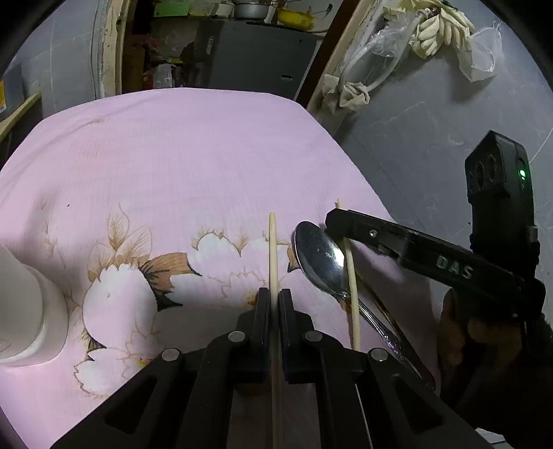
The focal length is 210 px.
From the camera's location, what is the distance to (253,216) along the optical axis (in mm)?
152

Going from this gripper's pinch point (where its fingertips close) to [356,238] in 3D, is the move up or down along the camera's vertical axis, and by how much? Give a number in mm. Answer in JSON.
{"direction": "up", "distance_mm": 36}

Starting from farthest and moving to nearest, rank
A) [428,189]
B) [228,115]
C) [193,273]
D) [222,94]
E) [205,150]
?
[428,189] → [222,94] → [228,115] → [205,150] → [193,273]

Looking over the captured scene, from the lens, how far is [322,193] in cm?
19.3

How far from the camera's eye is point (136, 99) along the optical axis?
0.184 meters

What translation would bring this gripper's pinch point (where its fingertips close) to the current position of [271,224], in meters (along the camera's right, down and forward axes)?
(-0.001, -0.047, 0.024)

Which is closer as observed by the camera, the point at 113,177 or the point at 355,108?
the point at 113,177

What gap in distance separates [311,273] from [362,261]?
0.175 ft

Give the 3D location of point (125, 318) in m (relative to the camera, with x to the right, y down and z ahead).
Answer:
(-0.078, 0.041, 0.088)

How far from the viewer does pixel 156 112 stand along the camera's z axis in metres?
0.181

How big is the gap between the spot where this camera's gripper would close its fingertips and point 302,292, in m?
0.020

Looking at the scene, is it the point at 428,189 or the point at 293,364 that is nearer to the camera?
the point at 293,364

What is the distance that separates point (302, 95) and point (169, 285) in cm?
88.1

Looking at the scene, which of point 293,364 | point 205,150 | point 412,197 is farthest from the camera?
point 412,197

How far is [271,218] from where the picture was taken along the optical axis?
0.157 meters

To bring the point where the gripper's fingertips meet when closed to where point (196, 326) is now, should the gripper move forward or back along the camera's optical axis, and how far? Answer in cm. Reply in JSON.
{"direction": "back", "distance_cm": 3.0}

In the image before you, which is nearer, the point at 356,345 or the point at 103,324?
the point at 103,324

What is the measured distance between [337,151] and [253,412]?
0.939 feet

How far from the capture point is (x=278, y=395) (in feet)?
0.295

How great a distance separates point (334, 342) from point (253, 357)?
3.1 centimetres

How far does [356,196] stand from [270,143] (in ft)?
0.354

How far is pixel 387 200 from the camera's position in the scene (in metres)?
0.655

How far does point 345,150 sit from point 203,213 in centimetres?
79.5

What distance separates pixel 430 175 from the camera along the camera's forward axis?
0.484 meters

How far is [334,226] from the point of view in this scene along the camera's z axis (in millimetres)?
154

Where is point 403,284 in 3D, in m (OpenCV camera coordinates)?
(0.118, 0.040, 0.166)

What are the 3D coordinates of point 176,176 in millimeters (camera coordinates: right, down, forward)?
(-75, -50, 148)
